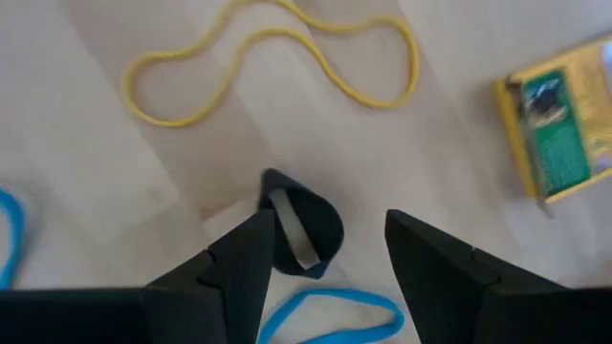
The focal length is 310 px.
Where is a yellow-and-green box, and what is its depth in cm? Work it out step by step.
Pixel: (559, 129)
Opposite edges: (551, 58), (590, 183)
Span in pixels = √((590 − 551)² + (183 − 58)²) = 131 px
True span ≈ 6.9 cm
Depth = focal length × true span / span in pixels = 310 × 6.9 / 131 = 16.3 cm
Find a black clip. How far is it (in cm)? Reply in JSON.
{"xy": [298, 234], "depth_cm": 15.5}
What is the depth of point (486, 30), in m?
0.162
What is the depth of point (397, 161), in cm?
16.1
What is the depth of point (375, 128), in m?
0.158
